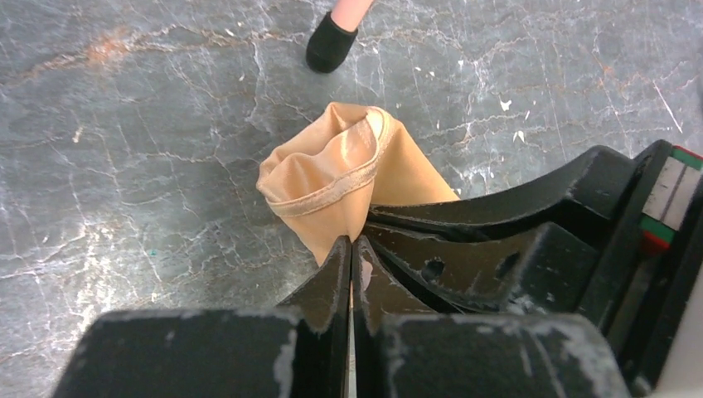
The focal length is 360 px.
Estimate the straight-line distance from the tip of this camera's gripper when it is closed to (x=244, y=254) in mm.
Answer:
55

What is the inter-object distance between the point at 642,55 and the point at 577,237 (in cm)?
36.4

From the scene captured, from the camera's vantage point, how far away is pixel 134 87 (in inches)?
5.95

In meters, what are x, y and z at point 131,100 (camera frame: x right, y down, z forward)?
(-0.095, -0.042, 0.150)

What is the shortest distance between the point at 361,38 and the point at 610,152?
152 millimetres

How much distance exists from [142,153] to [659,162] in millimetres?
176

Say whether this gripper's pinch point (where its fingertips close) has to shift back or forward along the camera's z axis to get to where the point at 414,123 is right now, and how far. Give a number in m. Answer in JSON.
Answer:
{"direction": "forward", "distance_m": 0.065}

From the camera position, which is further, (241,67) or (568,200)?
(241,67)

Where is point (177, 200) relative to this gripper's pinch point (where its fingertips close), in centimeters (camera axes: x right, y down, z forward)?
(-7.7, -1.9, 0.7)

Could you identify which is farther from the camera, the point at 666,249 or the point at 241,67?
the point at 241,67

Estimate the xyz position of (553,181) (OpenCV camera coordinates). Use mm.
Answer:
(52, -5, 94)

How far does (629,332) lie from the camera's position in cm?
7.2

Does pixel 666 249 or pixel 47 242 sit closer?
pixel 666 249

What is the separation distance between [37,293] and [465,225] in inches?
6.24

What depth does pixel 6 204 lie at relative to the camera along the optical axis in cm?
13.1

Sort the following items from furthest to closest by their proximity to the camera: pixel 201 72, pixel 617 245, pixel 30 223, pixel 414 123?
pixel 414 123, pixel 201 72, pixel 30 223, pixel 617 245

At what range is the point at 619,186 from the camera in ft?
0.269

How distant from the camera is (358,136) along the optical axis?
0.467ft

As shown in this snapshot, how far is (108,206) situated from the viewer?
145mm

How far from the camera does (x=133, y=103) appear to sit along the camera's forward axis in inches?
5.93

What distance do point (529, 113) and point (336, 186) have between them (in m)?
0.193

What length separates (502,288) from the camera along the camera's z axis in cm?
7.7

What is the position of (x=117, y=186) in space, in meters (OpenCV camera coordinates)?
(-0.099, -0.006, 0.147)

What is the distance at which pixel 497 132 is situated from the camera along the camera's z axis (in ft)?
0.805

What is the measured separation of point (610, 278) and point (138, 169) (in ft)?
0.546

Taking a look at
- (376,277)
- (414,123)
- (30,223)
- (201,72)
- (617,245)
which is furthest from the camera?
(414,123)

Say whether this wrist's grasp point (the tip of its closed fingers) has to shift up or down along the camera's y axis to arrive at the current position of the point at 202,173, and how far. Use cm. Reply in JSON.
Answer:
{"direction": "up", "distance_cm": 3.1}
